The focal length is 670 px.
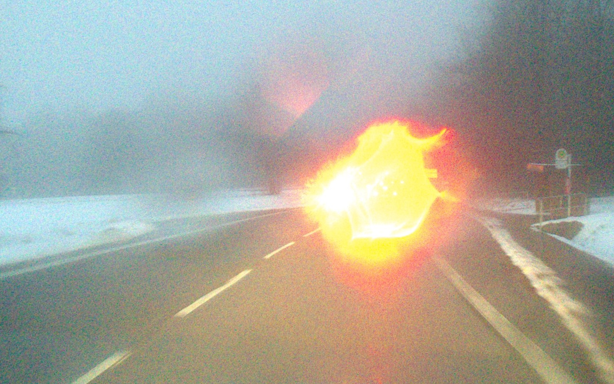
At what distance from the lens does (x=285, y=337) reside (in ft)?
22.2

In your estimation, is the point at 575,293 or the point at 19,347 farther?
the point at 575,293

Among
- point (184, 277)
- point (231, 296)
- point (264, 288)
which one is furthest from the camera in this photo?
point (184, 277)

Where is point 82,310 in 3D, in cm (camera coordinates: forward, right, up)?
(807, -261, -131)

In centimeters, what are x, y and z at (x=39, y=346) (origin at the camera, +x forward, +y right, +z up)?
(631, -242, -134)

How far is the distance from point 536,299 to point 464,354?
150 inches

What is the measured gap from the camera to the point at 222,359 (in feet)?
19.9

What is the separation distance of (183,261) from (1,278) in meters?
3.42

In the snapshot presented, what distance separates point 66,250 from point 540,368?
11.2m

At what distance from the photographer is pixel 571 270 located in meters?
12.0

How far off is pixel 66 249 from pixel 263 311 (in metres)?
7.94

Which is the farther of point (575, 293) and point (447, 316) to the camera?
point (575, 293)

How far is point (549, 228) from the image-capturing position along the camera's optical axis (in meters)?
25.4

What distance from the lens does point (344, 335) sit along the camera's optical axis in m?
6.91

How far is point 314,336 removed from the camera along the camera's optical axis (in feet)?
22.5

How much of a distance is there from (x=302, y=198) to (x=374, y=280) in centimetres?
4361

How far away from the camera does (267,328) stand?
7.14 meters

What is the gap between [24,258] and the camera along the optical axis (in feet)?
42.0

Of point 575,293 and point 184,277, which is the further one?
point 184,277

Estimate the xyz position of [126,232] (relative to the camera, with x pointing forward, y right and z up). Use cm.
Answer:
(1870, -491, -106)

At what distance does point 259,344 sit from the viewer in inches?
253

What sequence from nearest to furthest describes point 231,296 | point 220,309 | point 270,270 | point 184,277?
1. point 220,309
2. point 231,296
3. point 184,277
4. point 270,270

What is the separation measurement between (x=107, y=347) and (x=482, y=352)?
349cm
